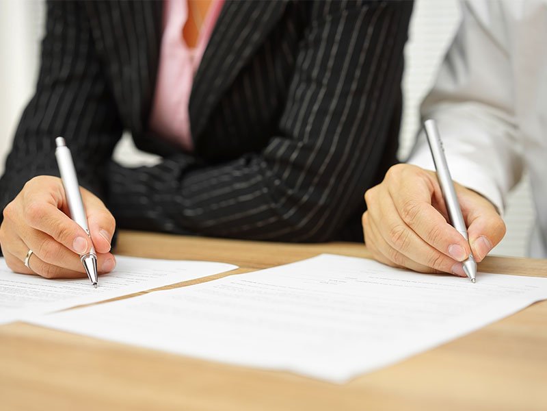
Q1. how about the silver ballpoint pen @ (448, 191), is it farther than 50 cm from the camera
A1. yes

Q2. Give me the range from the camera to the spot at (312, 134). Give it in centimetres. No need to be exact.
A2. 93 cm

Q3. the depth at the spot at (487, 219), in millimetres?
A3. 741 mm

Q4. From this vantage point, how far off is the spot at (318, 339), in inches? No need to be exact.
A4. 22 in

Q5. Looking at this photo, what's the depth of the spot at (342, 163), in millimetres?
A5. 924 mm

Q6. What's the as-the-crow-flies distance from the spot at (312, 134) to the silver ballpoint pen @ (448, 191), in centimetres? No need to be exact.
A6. 21 cm

